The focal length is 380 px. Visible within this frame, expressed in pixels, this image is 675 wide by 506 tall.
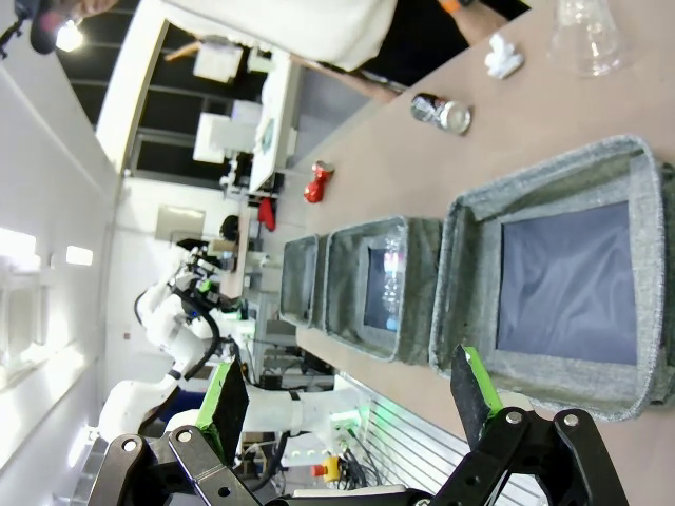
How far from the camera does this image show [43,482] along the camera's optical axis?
223.1 cm

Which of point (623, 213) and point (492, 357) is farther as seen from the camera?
point (492, 357)

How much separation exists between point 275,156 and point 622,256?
1.811 m

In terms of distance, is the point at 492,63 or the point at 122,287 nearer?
the point at 492,63

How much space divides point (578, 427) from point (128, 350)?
20.449ft

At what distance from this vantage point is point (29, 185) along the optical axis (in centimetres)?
228.1

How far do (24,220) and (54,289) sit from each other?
96.7 centimetres

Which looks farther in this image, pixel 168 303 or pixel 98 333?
pixel 98 333

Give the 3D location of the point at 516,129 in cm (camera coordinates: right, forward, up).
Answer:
(23.8, 44.7, 17.8)

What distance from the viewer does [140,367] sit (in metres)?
5.307

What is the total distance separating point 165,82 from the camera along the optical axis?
5.655 metres

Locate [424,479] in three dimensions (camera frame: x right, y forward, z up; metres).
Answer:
(0.197, 0.739, -0.469)

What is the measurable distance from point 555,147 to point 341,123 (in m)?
3.664

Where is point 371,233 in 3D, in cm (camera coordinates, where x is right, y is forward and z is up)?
(7.1, 73.3, 5.9)

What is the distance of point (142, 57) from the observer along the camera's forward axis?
522.4 cm

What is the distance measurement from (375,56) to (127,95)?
6.122 m

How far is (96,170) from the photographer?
160.39 inches

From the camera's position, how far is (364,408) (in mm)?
1011

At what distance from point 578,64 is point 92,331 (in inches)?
214.32

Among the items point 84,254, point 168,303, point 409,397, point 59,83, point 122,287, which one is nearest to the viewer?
point 409,397

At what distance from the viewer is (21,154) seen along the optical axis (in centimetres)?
206.9

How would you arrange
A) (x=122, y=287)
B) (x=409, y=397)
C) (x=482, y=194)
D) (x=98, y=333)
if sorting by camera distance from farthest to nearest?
1. (x=122, y=287)
2. (x=98, y=333)
3. (x=409, y=397)
4. (x=482, y=194)

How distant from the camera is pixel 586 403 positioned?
27.5 cm
